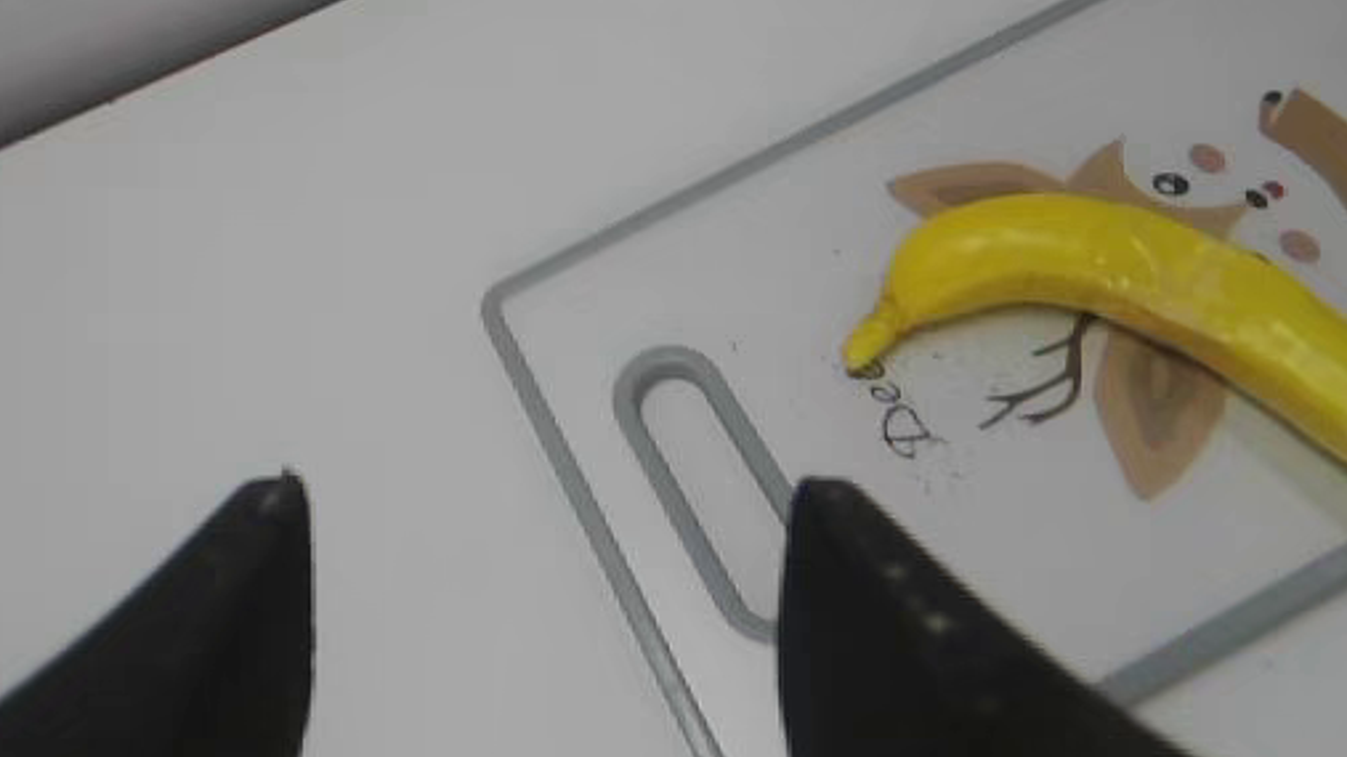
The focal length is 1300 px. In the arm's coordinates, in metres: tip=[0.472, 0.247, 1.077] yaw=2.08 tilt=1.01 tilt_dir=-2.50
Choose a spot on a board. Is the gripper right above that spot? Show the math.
Board: pixel (564, 431)
Spot straight below the gripper: below the image
Error right in the image: about -0.051 m
Error up in the image: about 0.176 m
Image right, in the arm's axes = (cos(yaw), sin(yaw)) = (cos(2.08), sin(2.08)) = (-0.487, 0.873)
Image up, in the arm's axes = (-sin(yaw), cos(yaw)) = (-0.873, -0.487)
Move = error right * image right + error up * image up = -0.051 * (-0.487, 0.873) + 0.176 * (-0.873, -0.487) = (-0.129, -0.130) m
Target = tip + move = (0.472, 0.247) + (-0.129, -0.130) = (0.343, 0.117) m
Distance to move = sqrt((-0.129)^2 + (-0.130)^2) = 0.183 m
Lined up (within 0.02 m)? 0.183 >= 0.02, so no
